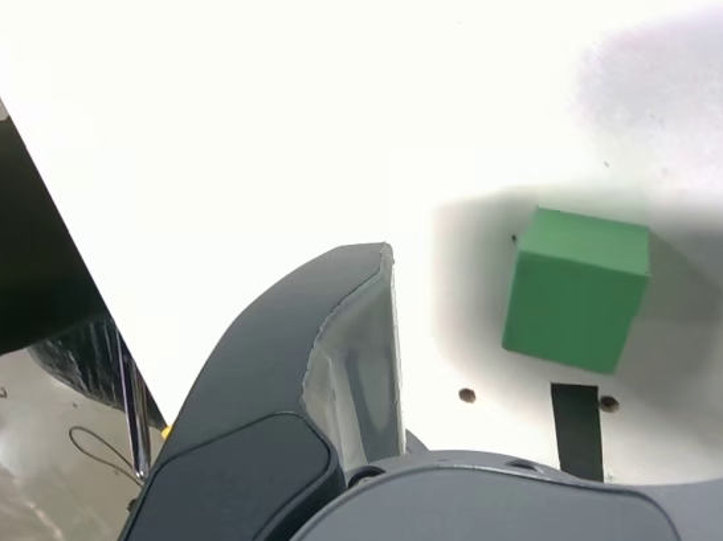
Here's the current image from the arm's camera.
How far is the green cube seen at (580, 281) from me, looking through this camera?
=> 0.161 m.
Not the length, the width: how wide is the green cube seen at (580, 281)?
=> 0.039 m.
